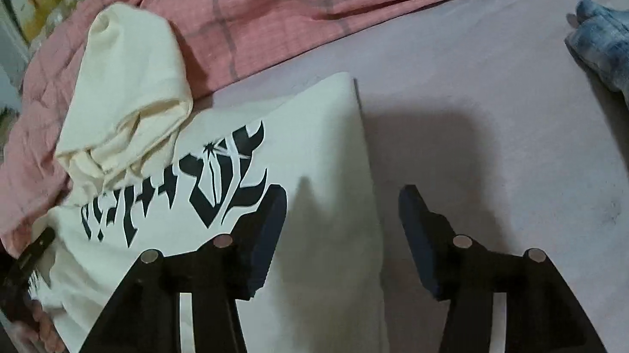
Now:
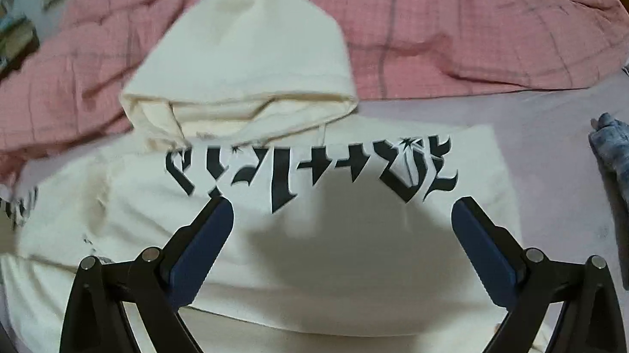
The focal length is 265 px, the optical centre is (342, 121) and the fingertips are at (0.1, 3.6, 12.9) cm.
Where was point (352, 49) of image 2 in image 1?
[190, 40]
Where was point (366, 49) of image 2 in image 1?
[200, 33]
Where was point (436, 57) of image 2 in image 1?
[295, 3]
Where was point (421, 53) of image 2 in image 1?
[273, 7]
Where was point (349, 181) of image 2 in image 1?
[168, 208]
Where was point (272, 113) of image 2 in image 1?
[136, 135]
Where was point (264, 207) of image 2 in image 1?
[123, 243]
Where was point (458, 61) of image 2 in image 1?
out of view
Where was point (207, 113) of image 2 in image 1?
[103, 151]
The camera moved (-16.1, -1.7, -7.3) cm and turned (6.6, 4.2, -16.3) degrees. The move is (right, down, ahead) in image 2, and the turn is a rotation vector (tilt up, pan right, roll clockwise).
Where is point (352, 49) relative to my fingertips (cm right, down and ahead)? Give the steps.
In image 1: (190, 40)
Lens distortion: too large to triangulate
Depth ≈ 30.6 cm
Right of the camera ≈ 1.2 cm
Down from the camera ≈ -8.6 cm
Offset = (right, down, depth) - fingertips = (1.2, -8.6, 30.6) - (0.1, 3.6, 12.9) = (1.1, -12.2, 17.7) cm
Between the fingers? no
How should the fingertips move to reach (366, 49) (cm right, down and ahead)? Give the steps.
In image 1: (200, 33)
Lens distortion: too large to triangulate
Depth ≈ 30.5 cm
Right of the camera ≈ 2.9 cm
Down from the camera ≈ -8.6 cm
Offset = (right, down, depth) - fingertips = (2.9, -8.6, 30.5) - (0.1, 3.6, 12.9) = (2.8, -12.2, 17.6) cm
Between the fingers? no
